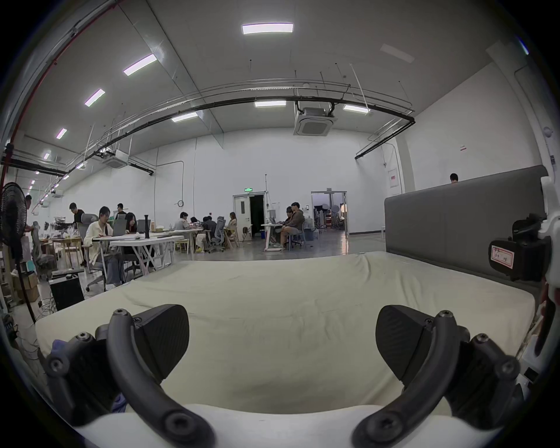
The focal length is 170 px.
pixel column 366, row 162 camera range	729.5cm
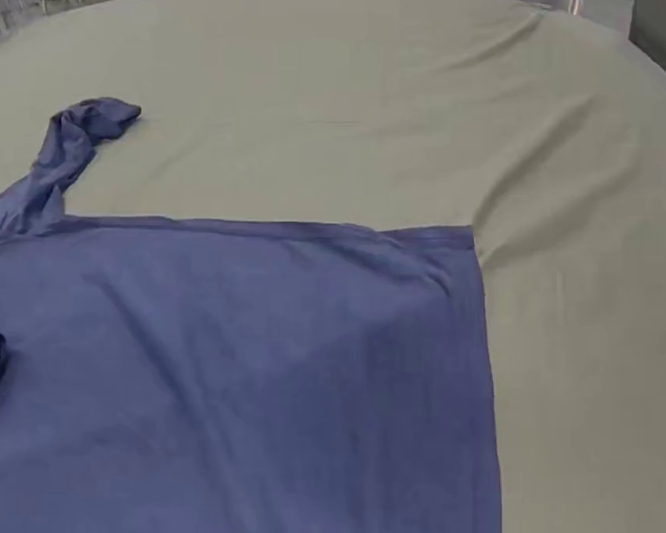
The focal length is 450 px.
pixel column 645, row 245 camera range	38.4cm
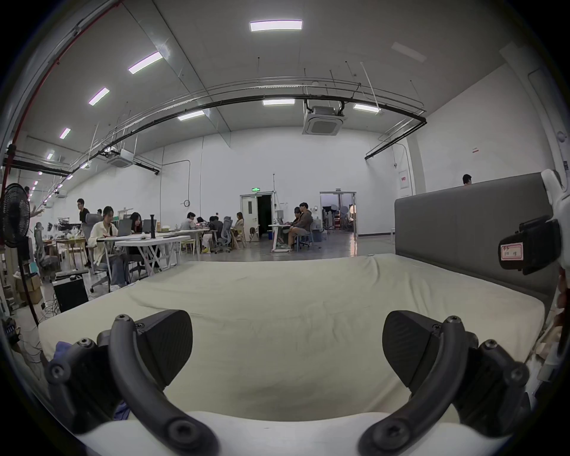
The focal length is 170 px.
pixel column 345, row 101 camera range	312.5cm
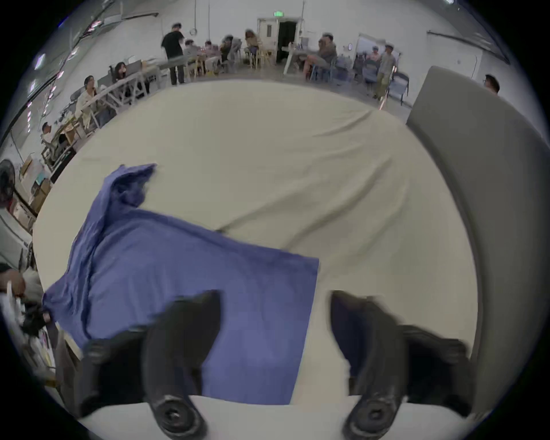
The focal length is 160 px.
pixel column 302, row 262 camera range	22.9cm
